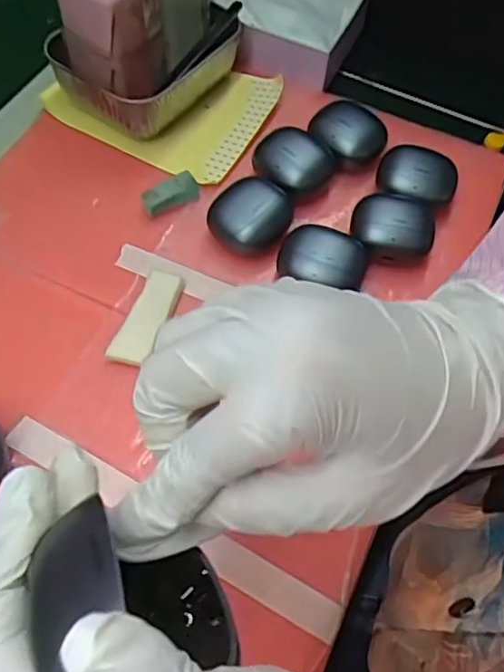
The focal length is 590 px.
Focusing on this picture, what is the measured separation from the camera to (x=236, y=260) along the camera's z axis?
40.2 centimetres

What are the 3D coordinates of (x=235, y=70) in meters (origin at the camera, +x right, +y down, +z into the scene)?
(-0.014, -0.224, 0.507)

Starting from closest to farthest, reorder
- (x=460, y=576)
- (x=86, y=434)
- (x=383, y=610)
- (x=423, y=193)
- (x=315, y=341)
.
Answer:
1. (x=315, y=341)
2. (x=460, y=576)
3. (x=383, y=610)
4. (x=86, y=434)
5. (x=423, y=193)

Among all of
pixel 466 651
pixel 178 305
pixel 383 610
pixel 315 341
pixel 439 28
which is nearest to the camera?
pixel 315 341

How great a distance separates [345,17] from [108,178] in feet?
0.87

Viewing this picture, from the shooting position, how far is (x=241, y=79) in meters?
0.49

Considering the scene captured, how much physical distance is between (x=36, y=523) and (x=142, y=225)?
0.912 feet

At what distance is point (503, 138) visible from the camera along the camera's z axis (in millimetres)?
488

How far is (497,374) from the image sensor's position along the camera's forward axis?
0.18m

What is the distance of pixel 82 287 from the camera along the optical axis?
0.39 m

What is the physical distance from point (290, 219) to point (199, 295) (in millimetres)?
87

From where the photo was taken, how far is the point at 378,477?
0.17 metres

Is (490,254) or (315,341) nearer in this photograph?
(315,341)

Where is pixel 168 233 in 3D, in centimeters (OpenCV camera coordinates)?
(-5.8, -7.1, 41.1)

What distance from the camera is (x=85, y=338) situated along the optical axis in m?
0.37

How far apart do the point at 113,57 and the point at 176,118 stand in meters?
0.07

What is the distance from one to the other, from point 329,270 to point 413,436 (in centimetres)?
22.4

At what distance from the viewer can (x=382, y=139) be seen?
1.470ft

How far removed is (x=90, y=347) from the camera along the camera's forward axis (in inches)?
14.53

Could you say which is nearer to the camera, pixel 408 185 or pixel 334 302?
pixel 334 302

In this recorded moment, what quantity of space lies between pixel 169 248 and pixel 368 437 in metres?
0.27

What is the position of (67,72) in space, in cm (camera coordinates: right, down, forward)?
(-12.9, -18.4, 42.1)
